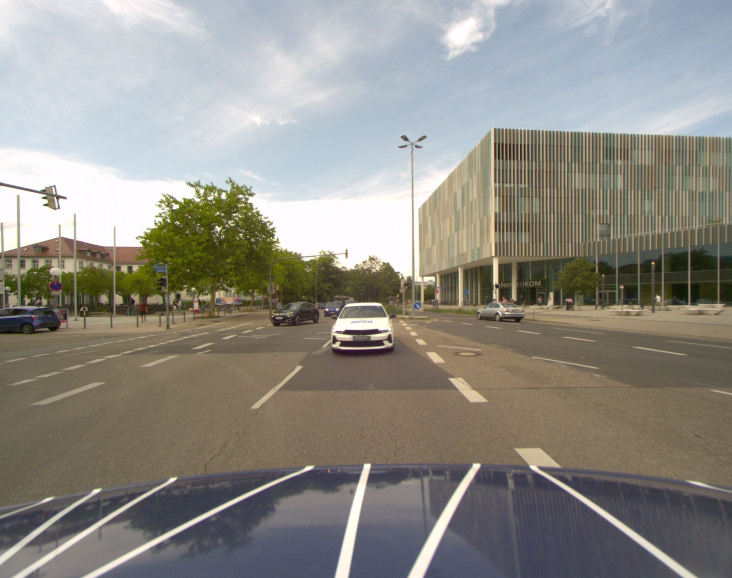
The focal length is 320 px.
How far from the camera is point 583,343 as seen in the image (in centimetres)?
1173

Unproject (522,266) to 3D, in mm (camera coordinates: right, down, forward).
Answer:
(28945, -4147, 59953)

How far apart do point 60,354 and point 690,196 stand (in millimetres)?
78515

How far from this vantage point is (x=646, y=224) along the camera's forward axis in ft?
173

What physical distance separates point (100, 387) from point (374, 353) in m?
6.59

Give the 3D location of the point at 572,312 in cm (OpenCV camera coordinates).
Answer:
(2011, 240, 3128)

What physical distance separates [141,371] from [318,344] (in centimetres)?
566

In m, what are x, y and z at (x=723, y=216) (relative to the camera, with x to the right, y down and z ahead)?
(59.24, -11.95, 53.84)

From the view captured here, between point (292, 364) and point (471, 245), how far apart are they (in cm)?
5523

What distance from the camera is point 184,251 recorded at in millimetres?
25556

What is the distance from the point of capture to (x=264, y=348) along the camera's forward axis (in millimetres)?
11447

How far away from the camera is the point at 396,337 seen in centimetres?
1400

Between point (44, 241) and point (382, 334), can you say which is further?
point (44, 241)

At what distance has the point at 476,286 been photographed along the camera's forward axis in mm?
67906

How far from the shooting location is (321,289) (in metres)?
76.2

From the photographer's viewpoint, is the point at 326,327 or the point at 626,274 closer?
the point at 326,327

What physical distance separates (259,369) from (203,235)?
21.1 m

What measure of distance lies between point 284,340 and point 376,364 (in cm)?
648

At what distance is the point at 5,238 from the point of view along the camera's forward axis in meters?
35.0

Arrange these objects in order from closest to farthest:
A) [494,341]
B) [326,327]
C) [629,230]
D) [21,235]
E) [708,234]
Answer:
[494,341] → [326,327] → [21,235] → [708,234] → [629,230]

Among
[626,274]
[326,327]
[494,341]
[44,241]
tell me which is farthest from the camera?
[44,241]

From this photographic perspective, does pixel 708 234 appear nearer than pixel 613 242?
Yes

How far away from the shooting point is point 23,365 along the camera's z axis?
912 centimetres
